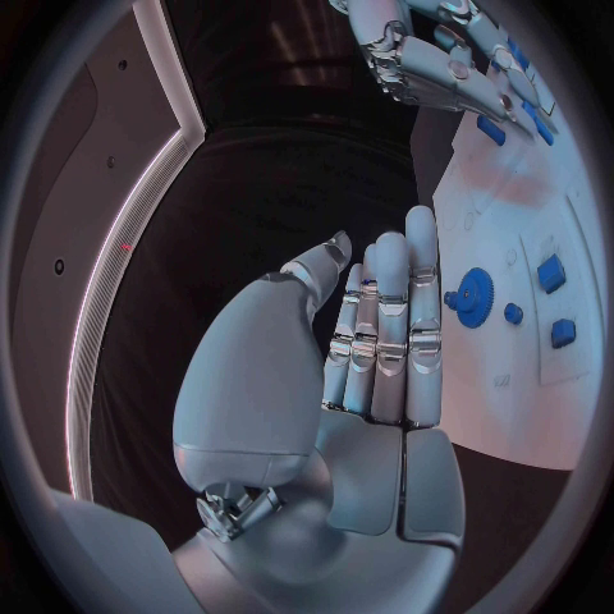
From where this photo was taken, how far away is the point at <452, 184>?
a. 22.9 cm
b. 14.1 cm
a

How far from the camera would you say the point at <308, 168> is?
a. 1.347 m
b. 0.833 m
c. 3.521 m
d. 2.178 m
b

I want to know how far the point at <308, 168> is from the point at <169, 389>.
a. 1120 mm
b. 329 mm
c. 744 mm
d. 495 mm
a

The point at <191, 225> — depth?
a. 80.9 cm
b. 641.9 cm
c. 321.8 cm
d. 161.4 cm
a

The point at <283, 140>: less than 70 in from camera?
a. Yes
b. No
a

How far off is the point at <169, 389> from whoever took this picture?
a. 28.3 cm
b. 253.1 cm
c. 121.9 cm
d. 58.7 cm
d

